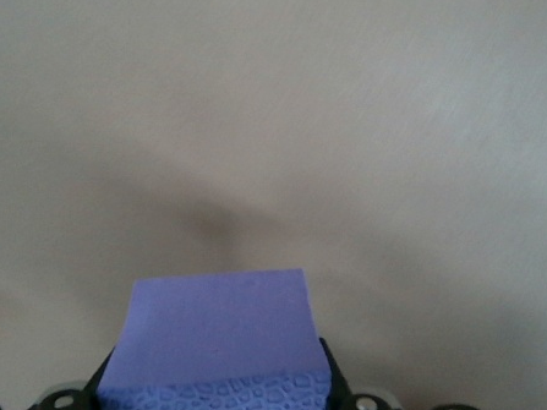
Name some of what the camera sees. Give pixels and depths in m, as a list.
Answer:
- purple block [214,367]: 0.122 m

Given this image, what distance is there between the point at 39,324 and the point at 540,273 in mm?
229

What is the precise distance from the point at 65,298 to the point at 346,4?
0.175 metres

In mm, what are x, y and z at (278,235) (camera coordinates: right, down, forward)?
(2, 13, 206)

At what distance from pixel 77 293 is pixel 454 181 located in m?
0.173

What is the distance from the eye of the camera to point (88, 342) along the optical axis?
22.1cm

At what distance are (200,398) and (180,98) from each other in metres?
0.116

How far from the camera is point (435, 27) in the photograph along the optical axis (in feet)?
0.595

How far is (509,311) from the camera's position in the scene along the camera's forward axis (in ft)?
0.720

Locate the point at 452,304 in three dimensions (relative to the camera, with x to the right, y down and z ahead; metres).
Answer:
(0.080, 0.045, 0.218)

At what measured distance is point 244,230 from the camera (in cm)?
20.5

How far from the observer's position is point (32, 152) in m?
0.193

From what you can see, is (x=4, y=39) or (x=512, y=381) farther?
(x=512, y=381)

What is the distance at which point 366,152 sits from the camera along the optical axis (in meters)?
0.196

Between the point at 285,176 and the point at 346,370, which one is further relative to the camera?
the point at 346,370

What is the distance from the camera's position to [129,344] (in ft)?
0.430

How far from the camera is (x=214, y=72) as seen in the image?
0.185m

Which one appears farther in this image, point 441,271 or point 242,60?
point 441,271
